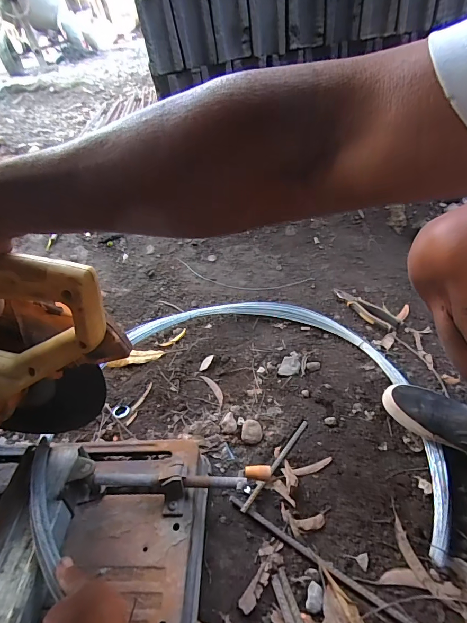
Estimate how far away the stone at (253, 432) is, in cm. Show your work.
Edge pixels: (251, 419), (251, 445)
Actual size ≈ 5.1 cm
Size in the image = 445 - 419 = 26 px
Focal length ≈ 340 px
Depth = focal length · actual size / size in the image = 340 · 5.1 / 26 = 66.7 cm
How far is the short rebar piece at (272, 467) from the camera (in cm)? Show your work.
Edge pixels: (306, 421), (241, 512)
Actual size ≈ 20.1 cm
Size in the image = √((306 - 241)² + (512 - 421)²) = 112 px
Depth = focal length · actual size / size in the image = 340 · 20.1 / 112 = 61.0 cm
